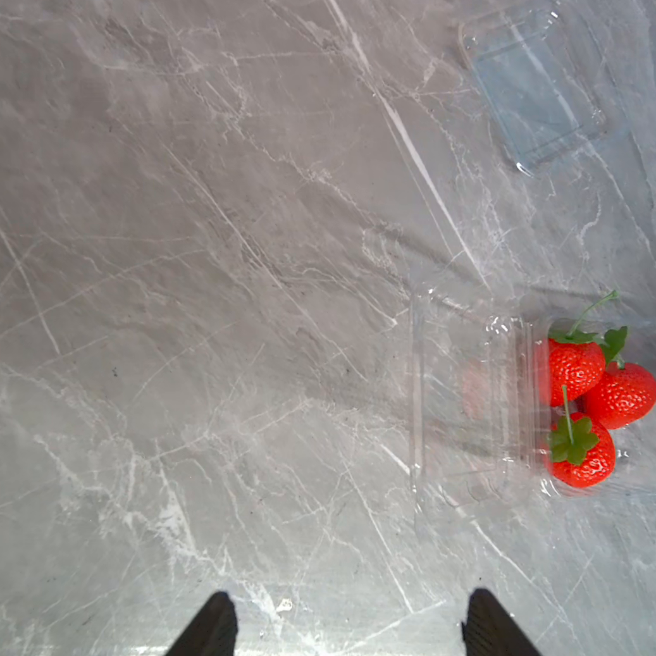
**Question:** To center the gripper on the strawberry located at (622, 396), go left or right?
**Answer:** right

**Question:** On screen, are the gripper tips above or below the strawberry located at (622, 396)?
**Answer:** below

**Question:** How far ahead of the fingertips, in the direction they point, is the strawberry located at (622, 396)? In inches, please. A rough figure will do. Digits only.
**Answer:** 6

